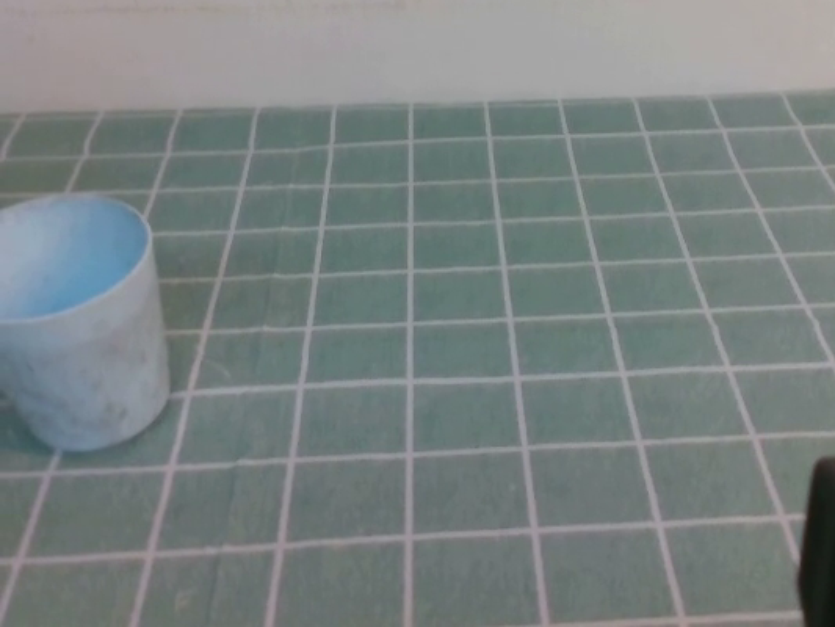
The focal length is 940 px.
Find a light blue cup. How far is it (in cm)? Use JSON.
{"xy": [79, 322], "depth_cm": 33.1}
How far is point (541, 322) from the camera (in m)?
0.44
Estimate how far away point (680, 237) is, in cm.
49.4
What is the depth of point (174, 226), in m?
0.49
